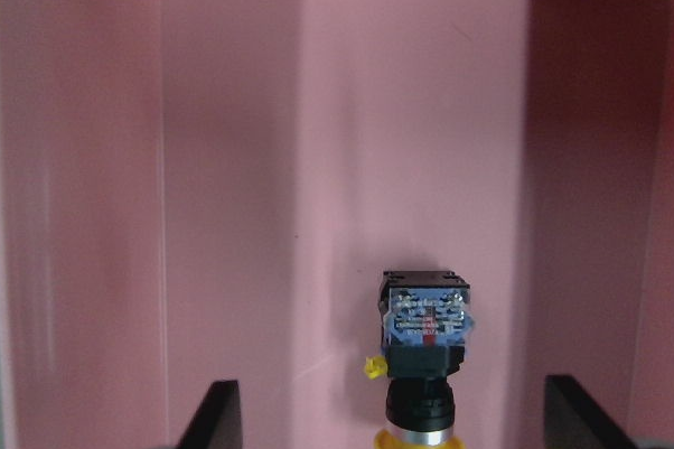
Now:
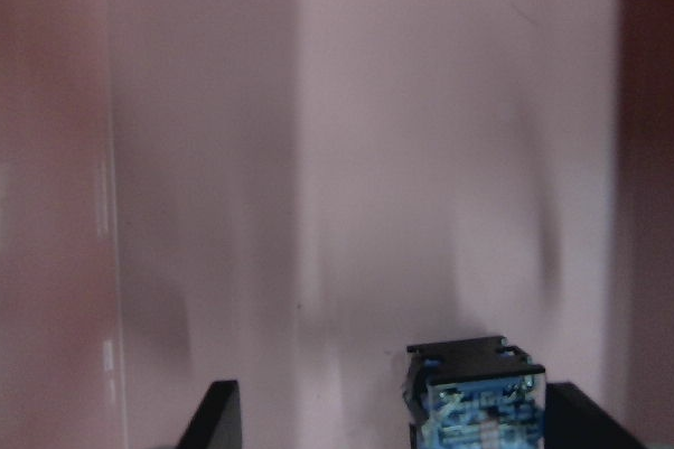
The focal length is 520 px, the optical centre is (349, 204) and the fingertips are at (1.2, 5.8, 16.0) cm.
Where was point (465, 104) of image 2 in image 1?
[420, 97]
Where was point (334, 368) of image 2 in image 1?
[323, 285]
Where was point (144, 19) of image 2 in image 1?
[188, 27]
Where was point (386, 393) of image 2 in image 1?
[365, 307]
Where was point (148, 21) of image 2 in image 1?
[190, 28]
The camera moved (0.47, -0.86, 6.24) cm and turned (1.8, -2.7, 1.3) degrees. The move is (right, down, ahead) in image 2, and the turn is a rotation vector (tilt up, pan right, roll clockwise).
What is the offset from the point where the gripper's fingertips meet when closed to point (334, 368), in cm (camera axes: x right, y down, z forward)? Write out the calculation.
In image 1: (323, 285)
Lens distortion: small
Without the rotation = (323, 285) rotated by (-1.8, 2.7, -1.3) degrees = (349, 302)
Disparity in y = 302 − 368 = -66 px
Pixels from centre = 302 − 204 = 98 px
Depth = (focal length × move down − pixels from centre × move ahead) / disparity = (520 × (-0.86) − 98 × 6.24) / (-66) = (-447.2 − 611.52) / (-66) = -1058.72 / (-66) = 16.0 cm
Right of the camera = (x − centre x) × depth / focal length = (334 − 349) × 16.0 / 520 = -0.5 cm
Down from the camera = (y − centre y) × depth / focal length = (368 − 204) × 16.0 / 520 = 5.0 cm
Offset = (right, down, depth) − fingertips = (-0.5, 5.0, 16.0) − (1.2, 5.8, 16.0) = (-1.7, -0.8, 0.0) cm
Is that point where the fingertips would close? yes
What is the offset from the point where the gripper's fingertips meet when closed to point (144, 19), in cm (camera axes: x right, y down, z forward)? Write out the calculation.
In image 1: (188, 27)
Lens distortion: small
Without the rotation = (188, 27) rotated by (-1.8, 2.7, -1.3) degrees = (212, 51)
Disparity in x = 212 − 144 = 68 px
Pixels from centre = 212 − 349 = -137 px
Depth = (focal length × move right − pixels from centre × move ahead) / disparity = (520 × 0.47 − (-137) × 6.24) / 68 = (244.4 − (-854.88)) / 68 = 1099.28 / 68 = 16.2 cm
Right of the camera = (x − centre x) × depth / focal length = (144 − 349) × 16.2 / 520 = -6.4 cm
Down from the camera = (y − centre y) × depth / focal length = (19 − 204) × 16.2 / 520 = -5.8 cm
Offset = (right, down, depth) − fingertips = (-6.4, -5.8, 16.2) − (1.2, 5.8, 16.0) = (-7.6, -11.6, 0.2) cm
Is that point where the fingertips would close? no
